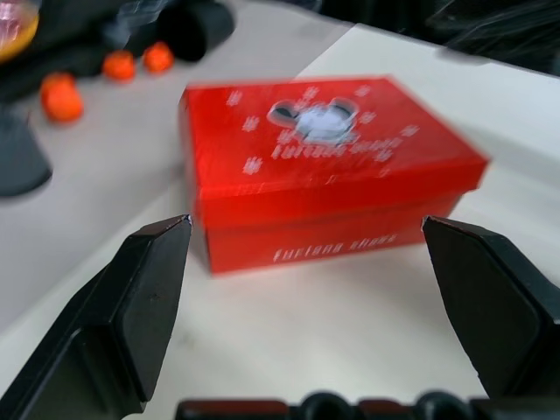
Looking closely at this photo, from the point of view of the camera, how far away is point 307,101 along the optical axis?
0.288 meters

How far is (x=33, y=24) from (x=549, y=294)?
0.462 metres

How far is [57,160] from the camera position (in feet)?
1.117

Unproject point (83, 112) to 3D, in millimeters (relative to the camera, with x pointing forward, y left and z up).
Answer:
(396, 227, 116)

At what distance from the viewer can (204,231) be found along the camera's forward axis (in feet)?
0.752

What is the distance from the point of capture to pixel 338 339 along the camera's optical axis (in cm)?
23.9

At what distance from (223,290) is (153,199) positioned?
115mm

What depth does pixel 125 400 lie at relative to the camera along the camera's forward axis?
0.068 meters

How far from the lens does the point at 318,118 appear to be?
0.271 m

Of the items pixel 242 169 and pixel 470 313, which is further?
pixel 242 169

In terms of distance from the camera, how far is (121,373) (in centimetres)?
6.4

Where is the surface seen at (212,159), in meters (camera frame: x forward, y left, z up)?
(0.226, 0.044, 0.034)

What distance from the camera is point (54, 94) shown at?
360 mm

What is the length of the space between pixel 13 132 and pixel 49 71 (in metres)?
0.156

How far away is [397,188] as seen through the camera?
0.778 feet

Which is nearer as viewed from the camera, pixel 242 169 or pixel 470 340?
pixel 470 340

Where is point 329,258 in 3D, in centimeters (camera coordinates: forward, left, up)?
(28.2, -4.1, -3.8)

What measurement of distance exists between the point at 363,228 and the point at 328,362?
0.099 m

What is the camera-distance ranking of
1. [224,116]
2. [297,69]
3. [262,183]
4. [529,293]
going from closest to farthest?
[529,293]
[262,183]
[224,116]
[297,69]

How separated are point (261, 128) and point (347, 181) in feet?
0.259

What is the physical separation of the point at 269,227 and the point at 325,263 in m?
0.070

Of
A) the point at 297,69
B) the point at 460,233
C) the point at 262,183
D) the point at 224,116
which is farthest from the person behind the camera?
the point at 297,69

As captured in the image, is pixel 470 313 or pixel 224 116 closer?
pixel 470 313
